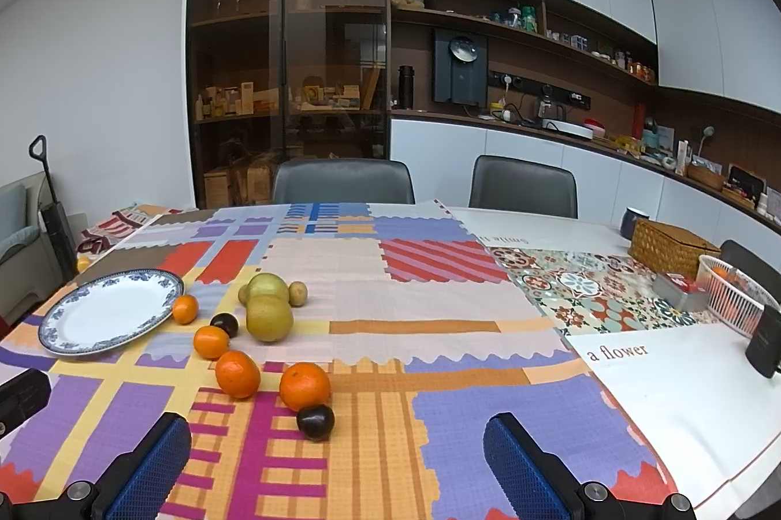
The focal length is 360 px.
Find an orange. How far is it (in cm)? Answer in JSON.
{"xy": [304, 381], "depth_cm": 26.5}
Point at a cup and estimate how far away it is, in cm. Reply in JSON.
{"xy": [628, 220], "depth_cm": 72.6}
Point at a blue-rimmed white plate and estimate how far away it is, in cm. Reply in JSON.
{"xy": [108, 311], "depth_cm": 40.6}
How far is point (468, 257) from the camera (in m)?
0.558
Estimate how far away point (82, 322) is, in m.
0.381
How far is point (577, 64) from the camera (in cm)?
128.2
